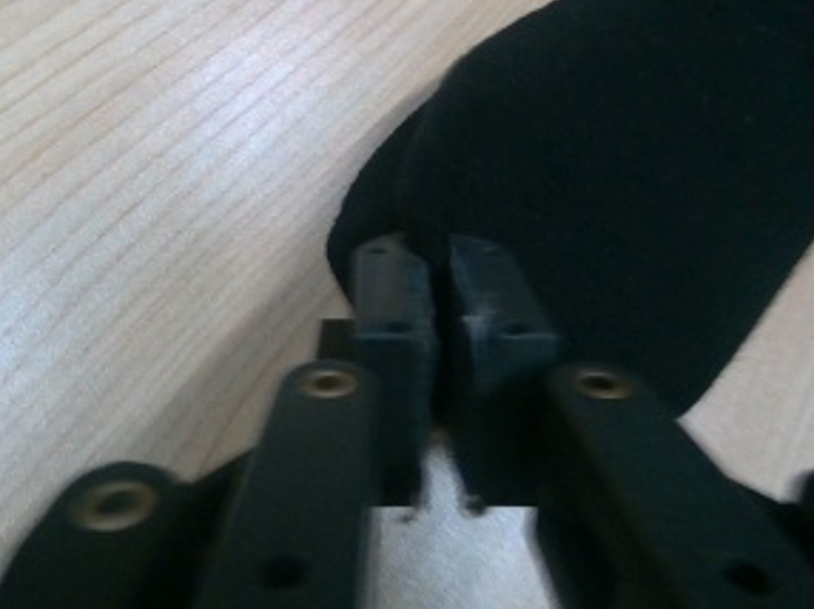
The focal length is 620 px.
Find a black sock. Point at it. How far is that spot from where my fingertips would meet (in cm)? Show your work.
Where the fingertips would meet: at (426, 303), depth ≈ 11.2 cm
Black sock: at (644, 140), depth ≈ 14.5 cm
Forward = object depth − fingertip depth = 14.5 − 11.2 = 3.3 cm
Right of the fingertips ≈ 5.5 cm
Down from the fingertips ≈ -3.6 cm
Distance = √(forward² + right² + down²) = √(3.3² + 5.5² + (-3.6)²) = 7.4 cm
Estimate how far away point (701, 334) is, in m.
0.124
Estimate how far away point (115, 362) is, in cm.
10.6
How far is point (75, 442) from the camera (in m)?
0.101
